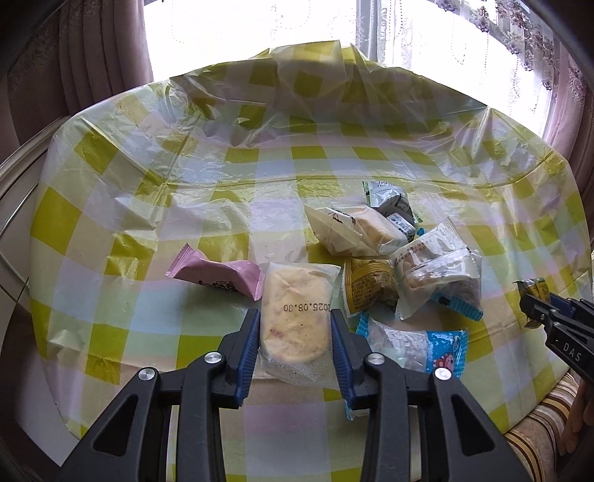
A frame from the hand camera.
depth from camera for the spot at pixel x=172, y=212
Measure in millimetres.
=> Approx. 258 mm
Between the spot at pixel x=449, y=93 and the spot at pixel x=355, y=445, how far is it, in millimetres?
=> Approx. 693 mm
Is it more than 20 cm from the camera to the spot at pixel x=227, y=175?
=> Yes
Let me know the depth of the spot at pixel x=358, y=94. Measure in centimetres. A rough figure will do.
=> Approx. 40 cm
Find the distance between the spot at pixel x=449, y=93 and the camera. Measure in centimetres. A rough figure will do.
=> Approx. 36 cm
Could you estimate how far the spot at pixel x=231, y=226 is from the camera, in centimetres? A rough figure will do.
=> Approx. 24 cm
